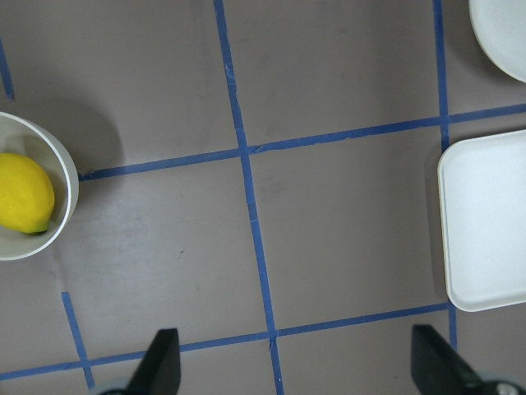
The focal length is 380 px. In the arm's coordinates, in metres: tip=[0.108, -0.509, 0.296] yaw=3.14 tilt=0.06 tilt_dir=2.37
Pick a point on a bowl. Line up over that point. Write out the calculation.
Bowl: pixel (25, 137)
Going straight down, the gripper lands at: (266, 210)
Error right in the image ≈ -0.273 m
Error up in the image ≈ 0.094 m
Image right, in the arm's axes = (cos(yaw), sin(yaw)) = (cos(3.14), sin(3.14)) = (-1.000, 0.002)
Image up, in the arm's axes = (-sin(yaw), cos(yaw)) = (-0.002, -1.000)
Move = error right × image right + error up × image up = -0.273 × (-1.000, 0.002) + 0.094 × (-0.002, -1.000) = (0.273, -0.095) m
Target = tip + move = (0.108, -0.509) + (0.273, -0.095) = (0.381, -0.604) m
Distance to move = √(0.273² + (-0.095)²) = 0.289 m
Lined up before moving (within 0.02 m)? 0.289 ≥ 0.02, so no
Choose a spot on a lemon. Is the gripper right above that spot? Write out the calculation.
Lemon: pixel (26, 188)
Going straight down, the gripper lands at: (266, 210)
Error right in the image ≈ -0.251 m
Error up in the image ≈ 0.040 m
Image right, in the arm's axes = (cos(yaw), sin(yaw)) = (cos(3.14), sin(3.14)) = (-1.000, 0.002)
Image up, in the arm's axes = (-sin(yaw), cos(yaw)) = (-0.002, -1.000)
Move = error right × image right + error up × image up = -0.251 × (-1.000, 0.002) + 0.040 × (-0.002, -1.000) = (0.251, -0.041) m
Target = tip + move = (0.108, -0.509) + (0.251, -0.041) = (0.359, -0.550) m
Distance to move = √(0.251² + (-0.041)²) = 0.254 m
Lined up (within 0.02 m)? 0.254 ≥ 0.02, so no
